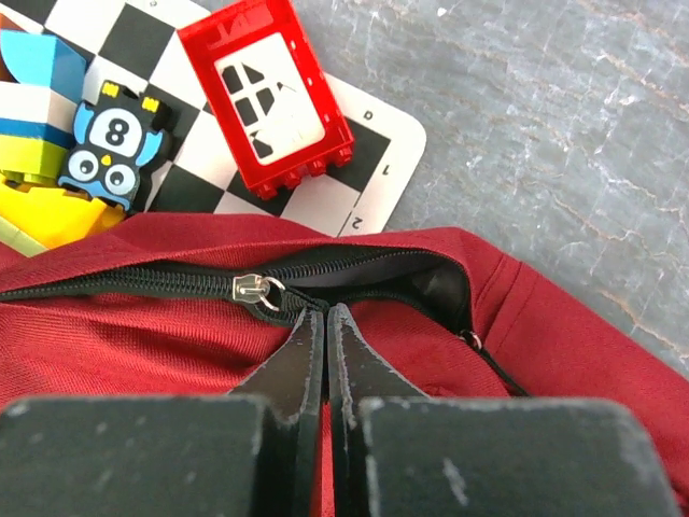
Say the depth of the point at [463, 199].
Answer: 11.3 inches
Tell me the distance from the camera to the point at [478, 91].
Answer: 11.3 inches
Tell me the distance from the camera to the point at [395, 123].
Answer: 11.2 inches
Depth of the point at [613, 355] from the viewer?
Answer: 8.9 inches
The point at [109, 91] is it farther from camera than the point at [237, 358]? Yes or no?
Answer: yes
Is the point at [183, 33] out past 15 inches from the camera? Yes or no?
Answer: no
